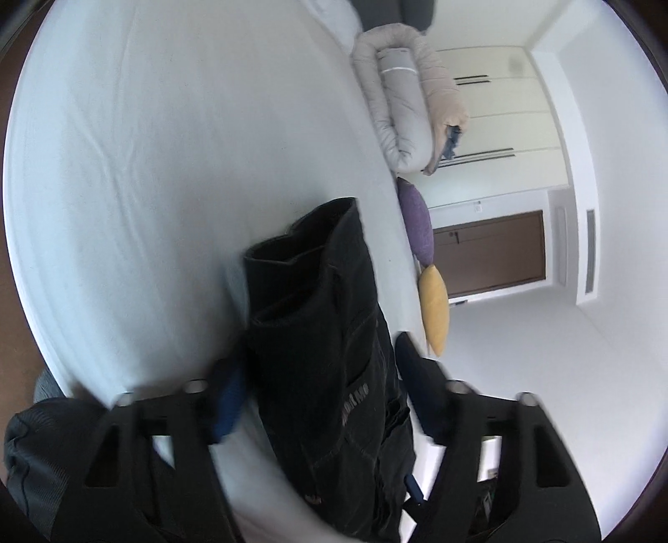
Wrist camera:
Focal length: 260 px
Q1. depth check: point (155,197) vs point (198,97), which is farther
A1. point (198,97)

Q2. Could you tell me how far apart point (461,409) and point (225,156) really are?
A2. approximately 183 millimetres

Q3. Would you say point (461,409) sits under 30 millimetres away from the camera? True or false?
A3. false

